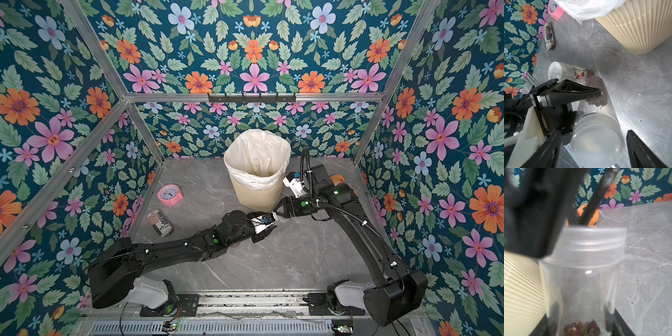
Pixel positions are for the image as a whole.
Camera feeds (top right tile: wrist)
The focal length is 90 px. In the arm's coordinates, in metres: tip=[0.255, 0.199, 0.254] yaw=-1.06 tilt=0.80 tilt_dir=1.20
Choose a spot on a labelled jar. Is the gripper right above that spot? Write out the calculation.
Labelled jar: at (575, 72)
Going straight down, the gripper lands at: (633, 108)
Offset right in the picture ≈ -0.141 m
Offset up in the picture ≈ 0.101 m
Picture right, in the arm's axes = (cos(yaw), sin(yaw)) = (cos(-1.06), sin(-1.06)) = (0.489, -0.872)
Picture up, in the arm's axes = (-sin(yaw), cos(yaw)) = (0.872, 0.489)
Move = offset right × picture right + offset up × picture up = -0.141 × (0.489, -0.872) + 0.101 × (0.872, 0.489) = (0.019, 0.172) m
Goal = tip + move = (0.255, 0.199) + (0.019, 0.172) = (0.274, 0.371) m
Distance to move = √(0.019² + 0.172²) = 0.173 m
Lined up (within 0.02 m)? 0.173 ≥ 0.02, so no
